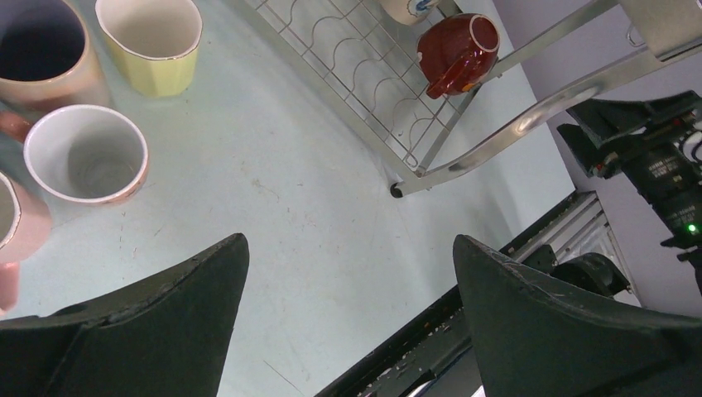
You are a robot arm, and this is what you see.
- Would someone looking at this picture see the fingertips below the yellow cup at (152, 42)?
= yes
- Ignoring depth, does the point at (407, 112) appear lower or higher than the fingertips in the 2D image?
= higher
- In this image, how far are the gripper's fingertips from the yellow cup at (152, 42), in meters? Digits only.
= 0.35
